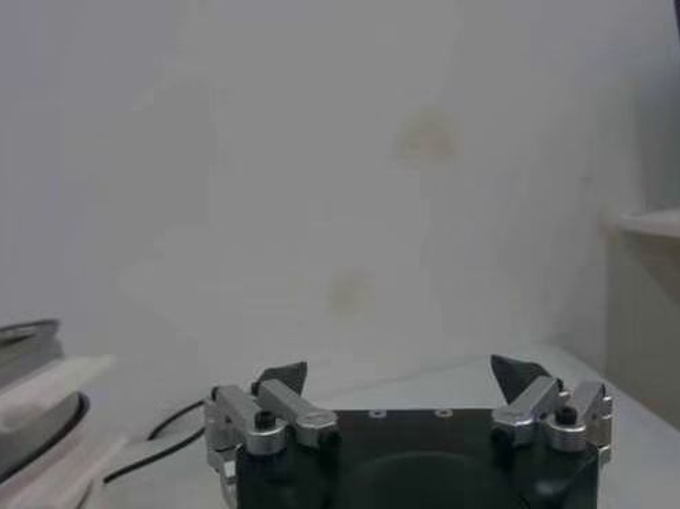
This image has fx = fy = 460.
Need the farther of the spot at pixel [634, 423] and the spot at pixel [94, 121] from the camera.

spot at pixel [94, 121]

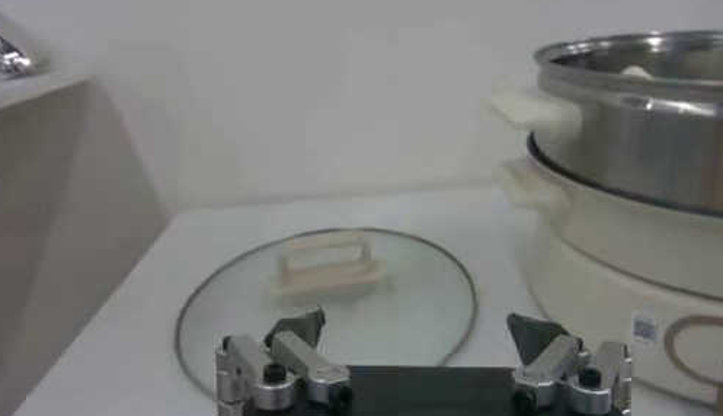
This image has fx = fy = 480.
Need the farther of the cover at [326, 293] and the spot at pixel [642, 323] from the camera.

cover at [326, 293]

